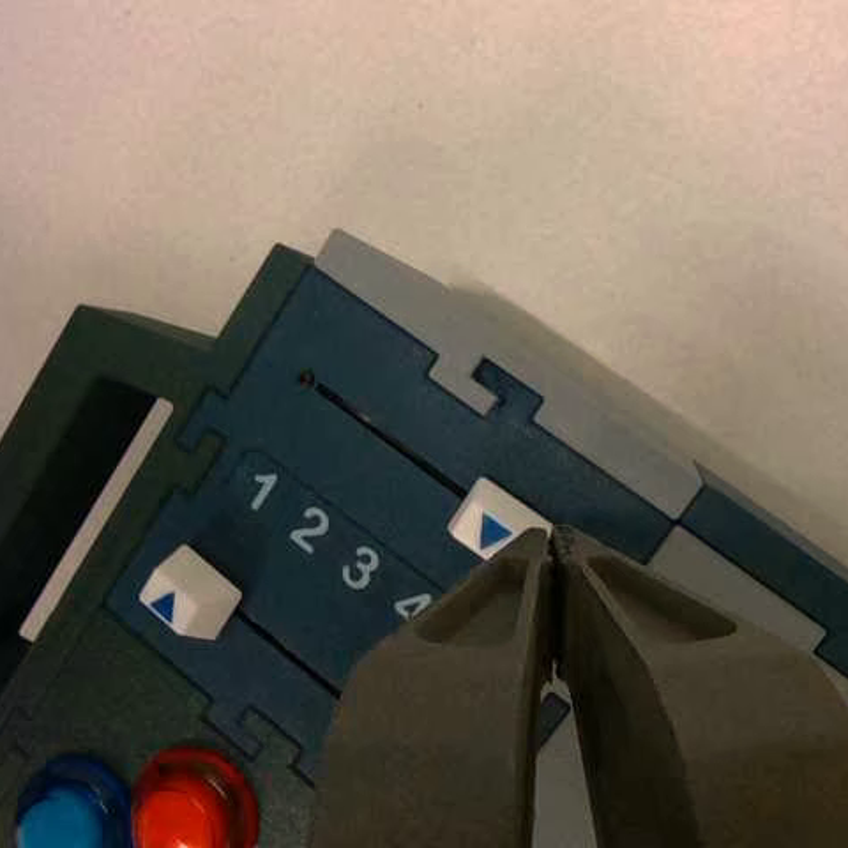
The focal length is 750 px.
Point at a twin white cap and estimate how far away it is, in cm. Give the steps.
Location: (191, 592)
Endpoints: (154, 565), (223, 626)
Apparent span = sqrt((223 - 154)^2 + (626 - 565)^2) = 92 px
Actual span: about 2.1 cm
Distance = focal length * actual span / apparent span = 750 * 2.1 / 92 = 17.1 cm
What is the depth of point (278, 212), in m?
0.27
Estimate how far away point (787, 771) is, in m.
0.07
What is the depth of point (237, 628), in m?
0.18
